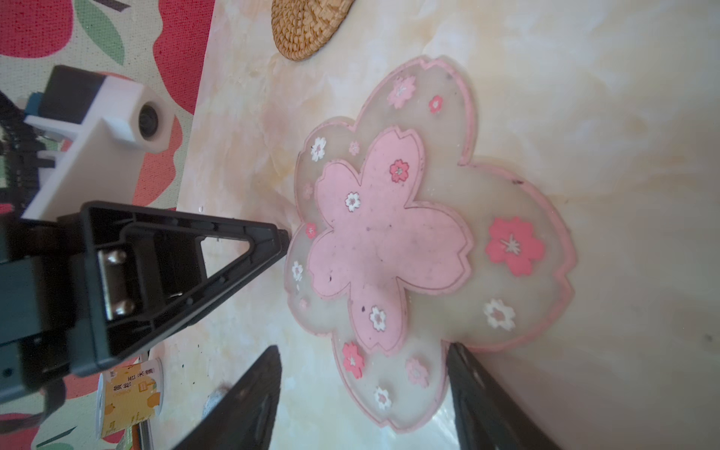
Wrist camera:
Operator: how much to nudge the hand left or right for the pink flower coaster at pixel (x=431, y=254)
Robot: right: 29 mm
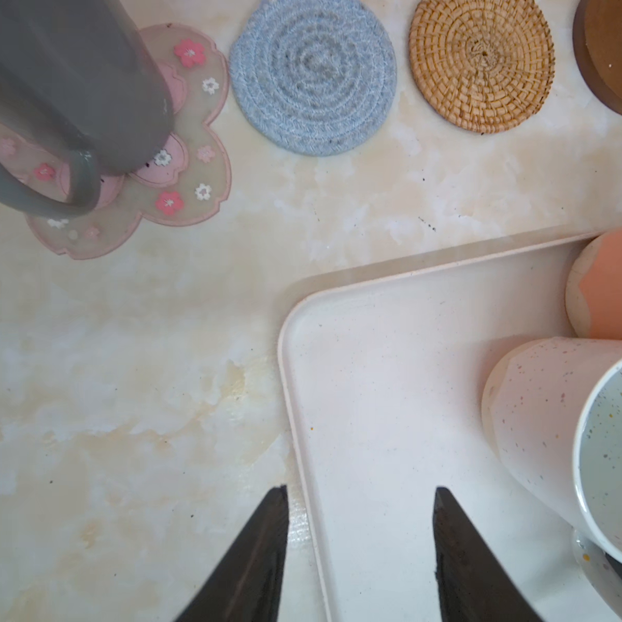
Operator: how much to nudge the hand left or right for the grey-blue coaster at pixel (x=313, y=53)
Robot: left: 31 mm
